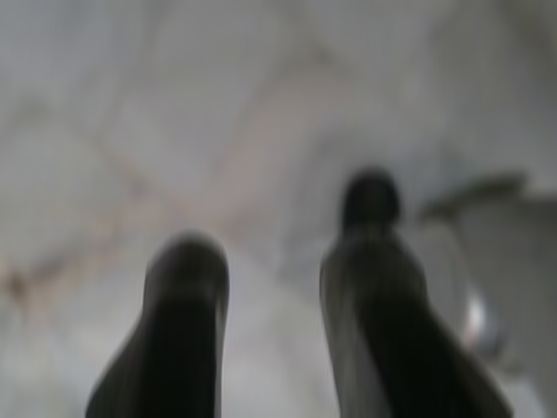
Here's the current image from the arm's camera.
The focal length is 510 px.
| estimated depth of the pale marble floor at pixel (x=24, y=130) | 617 millimeters. |
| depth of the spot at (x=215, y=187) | 605 millimeters. |
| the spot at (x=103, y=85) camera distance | 602 millimeters. |
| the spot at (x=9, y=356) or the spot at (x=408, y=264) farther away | The spot at (x=9, y=356). |
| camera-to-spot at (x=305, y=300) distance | 610 millimeters. |
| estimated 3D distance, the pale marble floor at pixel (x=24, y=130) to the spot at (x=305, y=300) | 398 millimeters. |
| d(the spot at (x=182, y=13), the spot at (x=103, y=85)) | 122 millimeters. |
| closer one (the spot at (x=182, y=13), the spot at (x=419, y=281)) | The spot at (x=419, y=281). |
